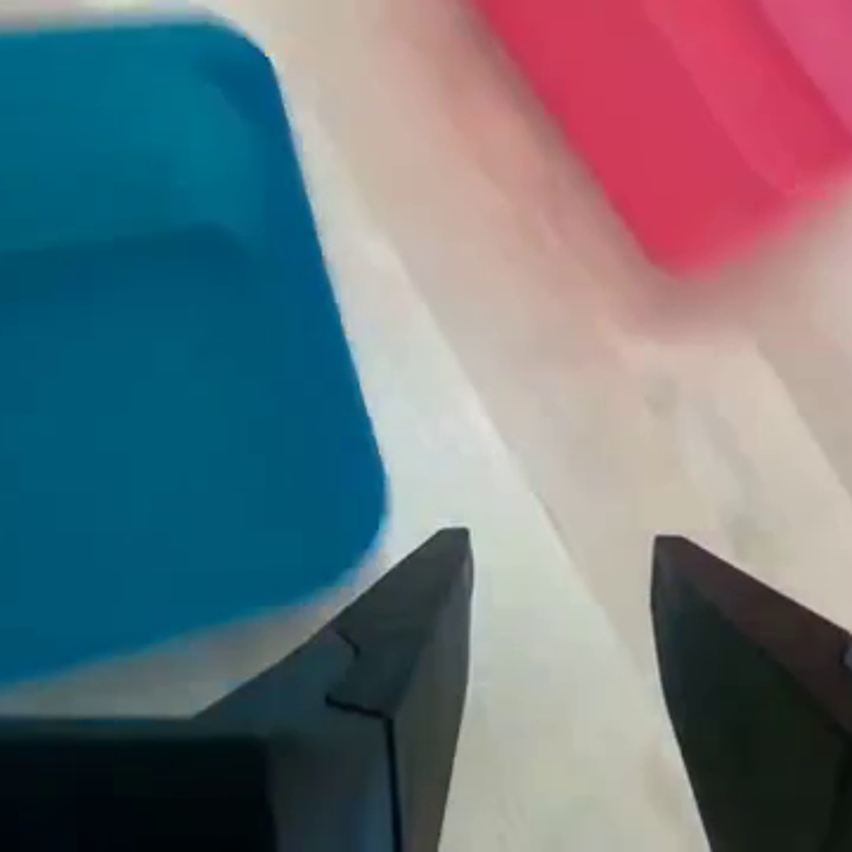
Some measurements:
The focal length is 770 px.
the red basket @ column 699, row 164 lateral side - right
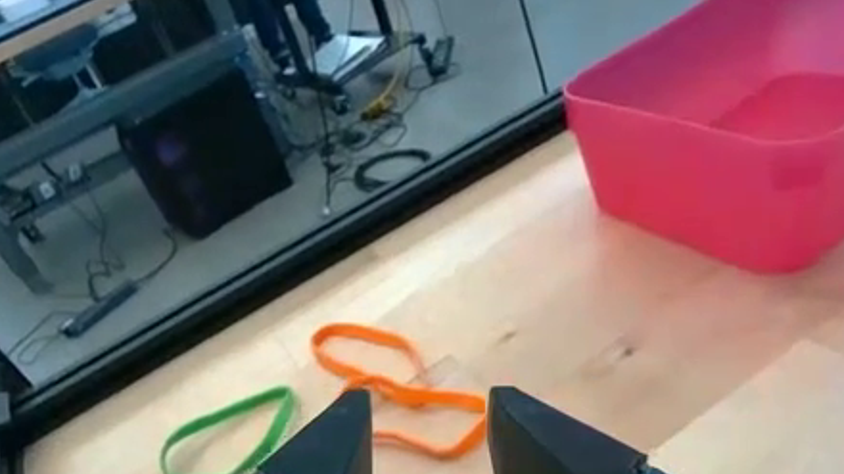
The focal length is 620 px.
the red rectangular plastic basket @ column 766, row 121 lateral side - right
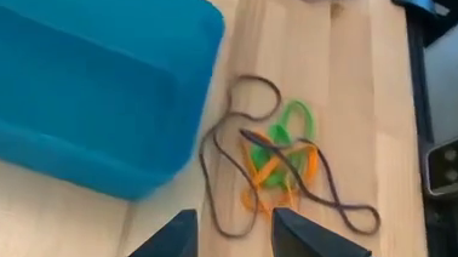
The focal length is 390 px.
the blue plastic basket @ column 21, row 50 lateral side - left
